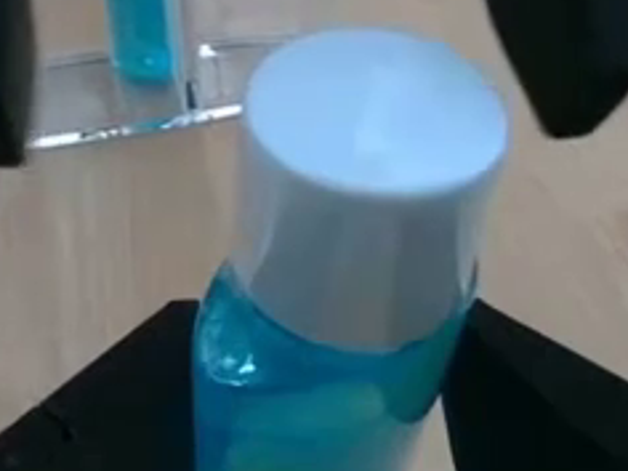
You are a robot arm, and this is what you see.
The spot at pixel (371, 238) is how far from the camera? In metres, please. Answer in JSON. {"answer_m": 0.070}
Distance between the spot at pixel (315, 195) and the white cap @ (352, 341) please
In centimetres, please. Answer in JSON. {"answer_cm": 1.8}
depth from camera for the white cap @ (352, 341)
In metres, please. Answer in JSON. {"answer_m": 0.080}
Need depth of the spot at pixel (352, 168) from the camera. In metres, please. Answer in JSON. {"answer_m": 0.068}
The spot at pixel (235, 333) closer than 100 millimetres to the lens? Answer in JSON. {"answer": true}
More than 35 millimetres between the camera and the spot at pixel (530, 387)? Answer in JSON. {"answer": true}
